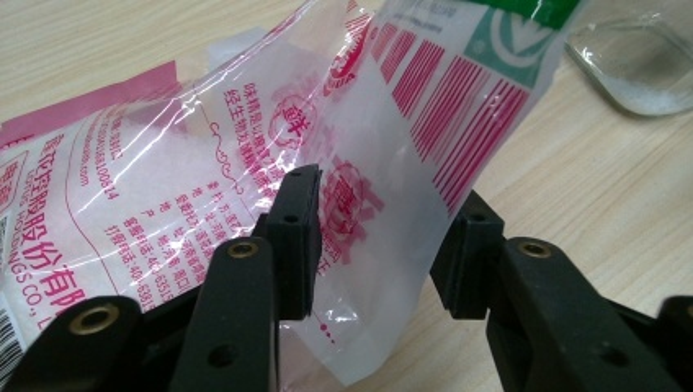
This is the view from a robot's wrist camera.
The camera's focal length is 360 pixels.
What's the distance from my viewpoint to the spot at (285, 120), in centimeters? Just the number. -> 15
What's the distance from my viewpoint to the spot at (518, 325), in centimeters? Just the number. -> 7
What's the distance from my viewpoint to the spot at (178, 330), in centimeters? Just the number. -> 7
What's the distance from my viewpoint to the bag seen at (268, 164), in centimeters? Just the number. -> 14
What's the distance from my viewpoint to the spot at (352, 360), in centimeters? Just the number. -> 11
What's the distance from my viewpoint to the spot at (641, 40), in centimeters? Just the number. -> 20
